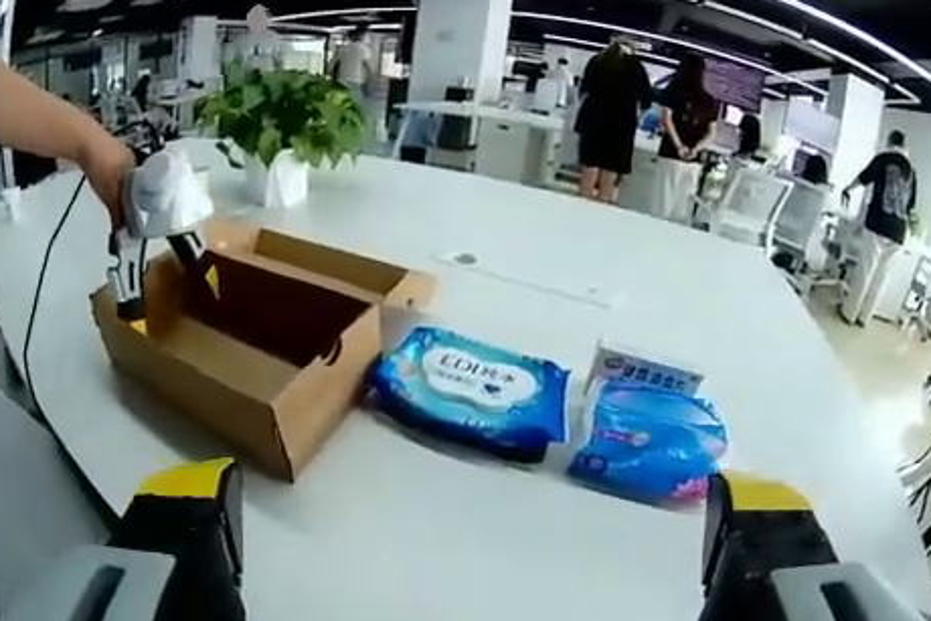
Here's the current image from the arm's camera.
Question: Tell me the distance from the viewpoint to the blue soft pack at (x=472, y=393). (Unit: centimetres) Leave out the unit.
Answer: 37.0

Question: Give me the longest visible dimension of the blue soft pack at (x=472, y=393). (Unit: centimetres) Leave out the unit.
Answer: 17.4

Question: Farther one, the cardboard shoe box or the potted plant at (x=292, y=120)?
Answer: potted plant

